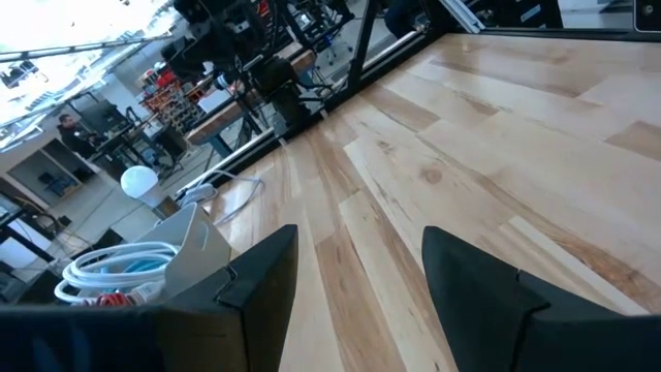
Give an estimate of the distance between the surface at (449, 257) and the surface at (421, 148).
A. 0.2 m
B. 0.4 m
B
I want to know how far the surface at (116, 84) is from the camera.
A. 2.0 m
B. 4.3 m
B
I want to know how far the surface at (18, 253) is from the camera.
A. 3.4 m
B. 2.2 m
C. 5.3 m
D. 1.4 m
A
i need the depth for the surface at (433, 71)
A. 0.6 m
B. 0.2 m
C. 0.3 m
A
